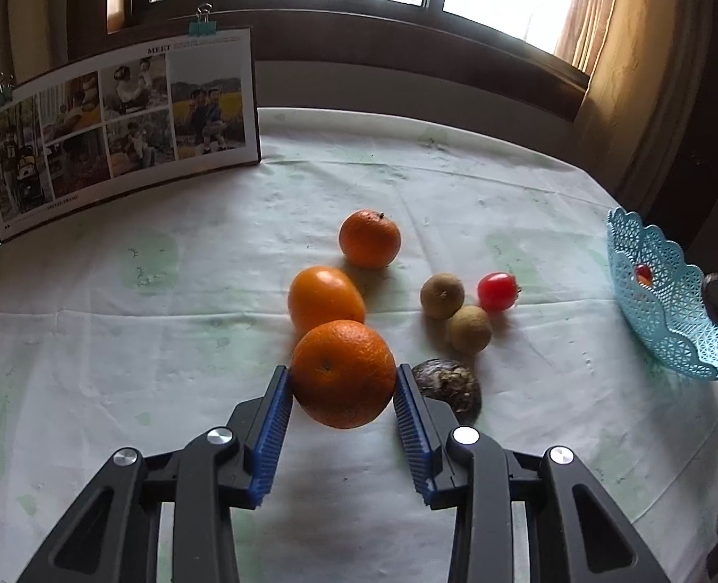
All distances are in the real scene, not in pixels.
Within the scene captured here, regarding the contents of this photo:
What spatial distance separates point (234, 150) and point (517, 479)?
1.036 feet

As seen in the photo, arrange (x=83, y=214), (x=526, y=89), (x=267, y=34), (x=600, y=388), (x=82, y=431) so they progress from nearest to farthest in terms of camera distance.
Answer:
1. (x=82, y=431)
2. (x=600, y=388)
3. (x=83, y=214)
4. (x=267, y=34)
5. (x=526, y=89)

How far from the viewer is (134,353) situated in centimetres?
14.1

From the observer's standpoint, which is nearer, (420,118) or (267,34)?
(267,34)

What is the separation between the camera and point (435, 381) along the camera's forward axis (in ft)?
0.454

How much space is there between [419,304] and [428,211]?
10.9 centimetres

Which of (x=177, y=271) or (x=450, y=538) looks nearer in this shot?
(x=450, y=538)

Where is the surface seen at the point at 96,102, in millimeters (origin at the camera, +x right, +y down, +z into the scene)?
(-223, -164, 177)

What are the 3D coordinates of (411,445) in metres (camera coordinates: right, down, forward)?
(0.015, 0.043, 0.085)

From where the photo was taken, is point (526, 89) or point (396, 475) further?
point (526, 89)

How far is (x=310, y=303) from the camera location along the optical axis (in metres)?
0.149

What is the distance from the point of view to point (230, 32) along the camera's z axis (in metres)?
0.211

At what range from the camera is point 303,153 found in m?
0.312

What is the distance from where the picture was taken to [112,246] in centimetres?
18.9

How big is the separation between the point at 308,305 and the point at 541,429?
142 millimetres

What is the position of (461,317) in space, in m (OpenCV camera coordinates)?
(0.055, 0.014, 0.171)

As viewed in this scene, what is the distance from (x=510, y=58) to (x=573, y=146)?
32.5 cm

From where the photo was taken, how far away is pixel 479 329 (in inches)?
6.56

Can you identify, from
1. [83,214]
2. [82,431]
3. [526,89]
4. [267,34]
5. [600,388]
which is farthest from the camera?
[526,89]

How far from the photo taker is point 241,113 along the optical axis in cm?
25.9

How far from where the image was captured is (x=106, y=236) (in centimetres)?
19.4

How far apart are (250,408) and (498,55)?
82.9cm

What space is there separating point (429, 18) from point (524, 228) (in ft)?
2.097
